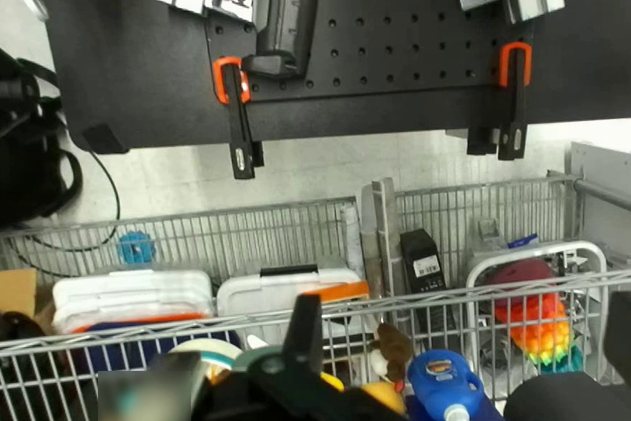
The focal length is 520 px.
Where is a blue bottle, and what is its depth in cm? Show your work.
Location: (448, 385)
Endpoints: (423, 405), (470, 371)
Span in pixels = √((470 − 423)² + (405 − 371)²) = 58 px
Physical span ≈ 6.8 cm
Distance from the camera = focal length × physical span ÷ span in pixels = 520 × 6.8 ÷ 58 = 61.0 cm
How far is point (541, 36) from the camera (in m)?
0.505
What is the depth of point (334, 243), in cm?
121.3
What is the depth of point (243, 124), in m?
0.488
